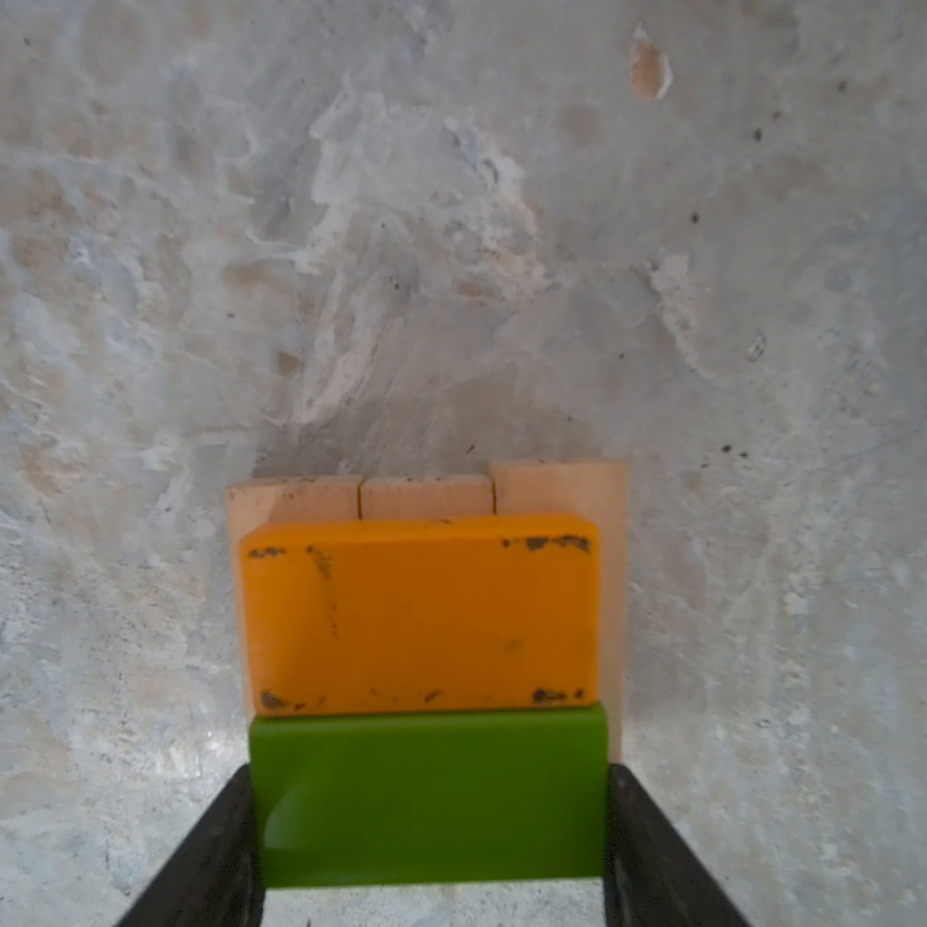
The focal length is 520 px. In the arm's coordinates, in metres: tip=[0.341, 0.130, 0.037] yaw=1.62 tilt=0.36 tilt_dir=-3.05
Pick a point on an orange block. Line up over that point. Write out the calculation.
Orange block: at (419, 614)
Spot straight below the gripper: (429, 797)
Error right in the image: about -0.001 m
Error up in the image: about 0.034 m
Image right, in the arm's axes = (cos(yaw), sin(yaw)) = (cos(1.62), sin(1.62)) = (-0.049, 0.999)
Image up, in the arm's axes = (-sin(yaw), cos(yaw)) = (-0.999, -0.049)
Move = error right * image right + error up * image up = -0.001 * (-0.049, 0.999) + 0.034 * (-0.999, -0.049) = (-0.034, -0.003) m
Target = tip + move = (0.341, 0.130) + (-0.034, -0.003) = (0.307, 0.127) m
Length of the move = sqrt((-0.034)^2 + (-0.003)^2) = 0.034 m
Lined up before the move (within 0.02 m)? 0.034 >= 0.02, so no
